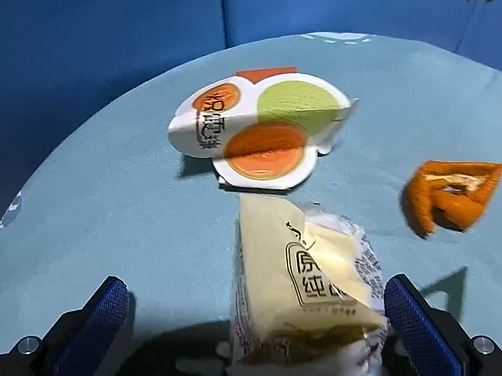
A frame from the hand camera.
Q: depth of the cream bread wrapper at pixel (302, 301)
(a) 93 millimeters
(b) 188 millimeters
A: a
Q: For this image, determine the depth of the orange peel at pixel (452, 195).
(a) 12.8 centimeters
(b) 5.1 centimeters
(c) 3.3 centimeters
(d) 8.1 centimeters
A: a
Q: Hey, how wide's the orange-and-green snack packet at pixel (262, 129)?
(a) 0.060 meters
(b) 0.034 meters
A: a
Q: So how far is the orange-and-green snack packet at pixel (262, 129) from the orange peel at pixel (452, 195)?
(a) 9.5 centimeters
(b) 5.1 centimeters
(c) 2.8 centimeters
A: a
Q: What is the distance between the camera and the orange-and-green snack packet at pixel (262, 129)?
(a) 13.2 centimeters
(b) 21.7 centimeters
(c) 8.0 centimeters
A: a
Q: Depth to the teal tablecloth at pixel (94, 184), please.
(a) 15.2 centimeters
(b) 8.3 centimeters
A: a
